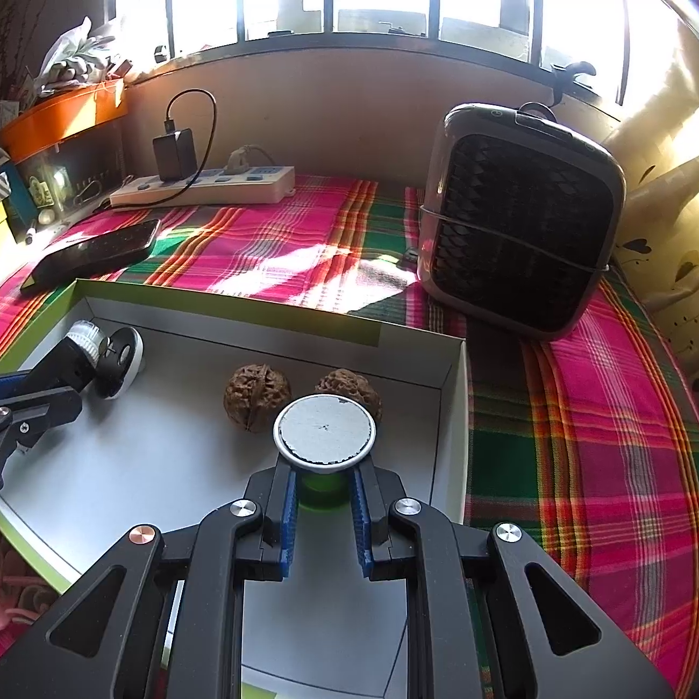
Would you mind estimating how wide the white round lid at x=323, y=433 is?
A: 3.4 cm
B: 1.6 cm
Answer:
A: 3.4 cm
I'm trying to tell which is farther from the camera, the white round lid at x=323, y=433 or the box at x=159, y=455.
A: the white round lid
B: the box
Answer:
B: the box
In the actual world, the box at x=159, y=455 is how far from the white round lid at x=323, y=433?
A: 2.4 cm
B: 15.1 cm
C: 8.1 cm
D: 4.4 cm
Answer:
C: 8.1 cm
Distance of the small heater at x=524, y=200 from the lens?
A: 13.1 cm
B: 27.2 cm
Answer:
A: 13.1 cm
